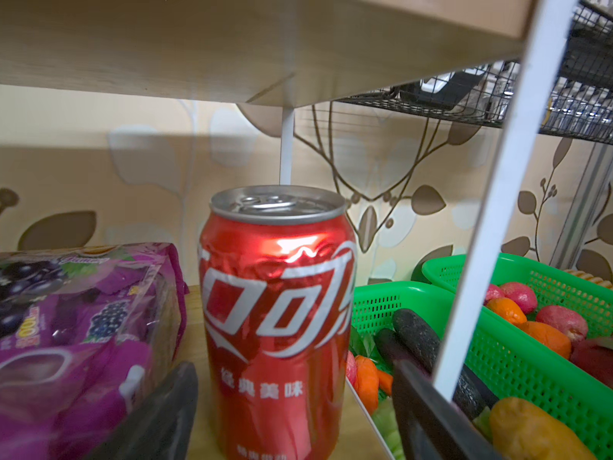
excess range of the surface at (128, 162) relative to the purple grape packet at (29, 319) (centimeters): 17
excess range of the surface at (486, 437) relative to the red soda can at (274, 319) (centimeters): 18
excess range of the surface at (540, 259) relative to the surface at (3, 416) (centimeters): 61
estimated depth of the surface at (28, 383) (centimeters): 8
